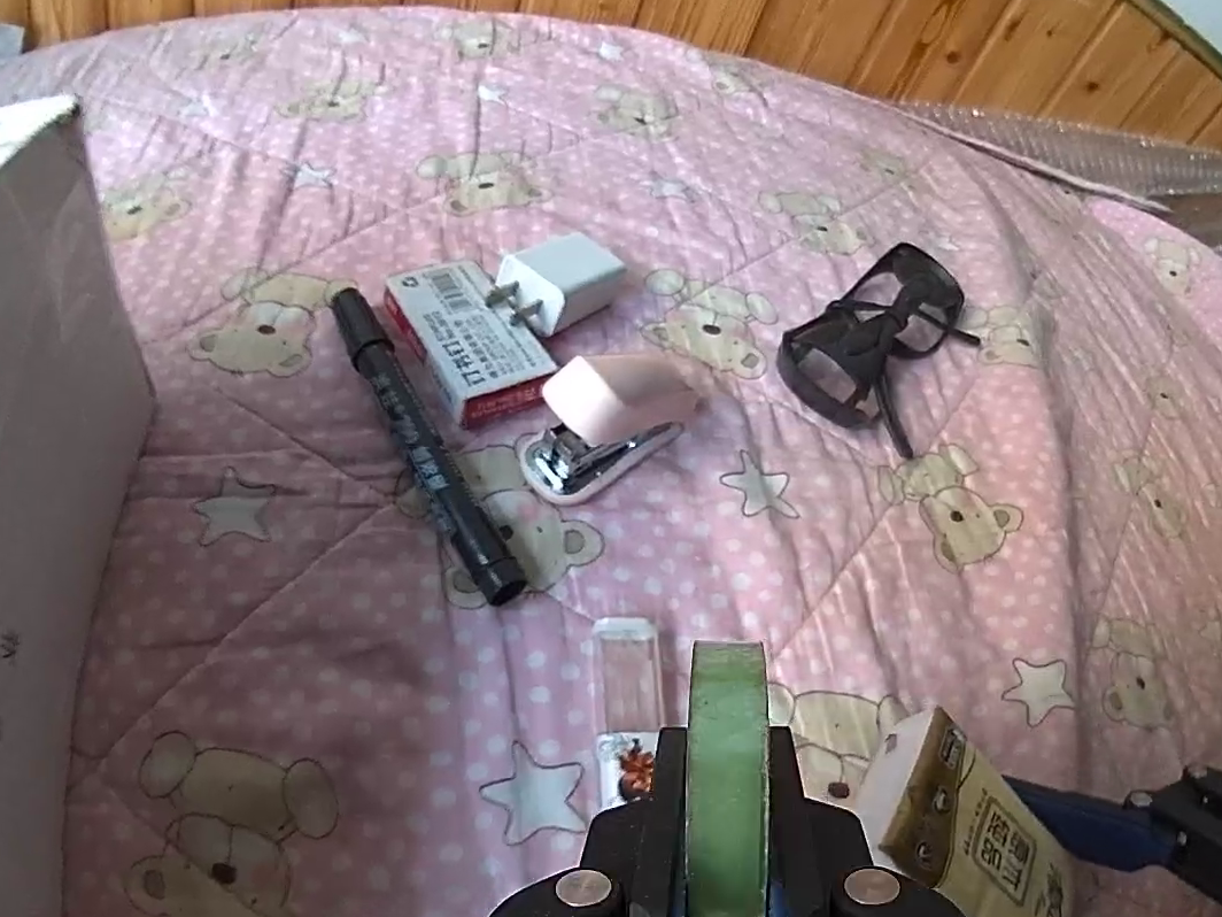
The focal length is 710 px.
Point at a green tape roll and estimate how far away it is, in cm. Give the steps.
Location: (726, 723)
Opposite edges: (685, 794), (768, 796)
Size in the image = √((768 − 685)² + (796 − 794)²) = 83 px
Actual size ≈ 1.0 cm
Distance from the camera = focal length × actual size ÷ size in the image = 710 × 1.0 ÷ 83 = 8.6 cm
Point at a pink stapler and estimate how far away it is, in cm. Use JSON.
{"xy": [601, 430], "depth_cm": 19.5}
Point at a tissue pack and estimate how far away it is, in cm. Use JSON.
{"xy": [957, 815], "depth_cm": 15.5}
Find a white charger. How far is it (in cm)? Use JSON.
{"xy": [561, 280], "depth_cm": 23.3}
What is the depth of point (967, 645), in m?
0.243
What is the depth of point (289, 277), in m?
0.222
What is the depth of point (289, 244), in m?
0.231
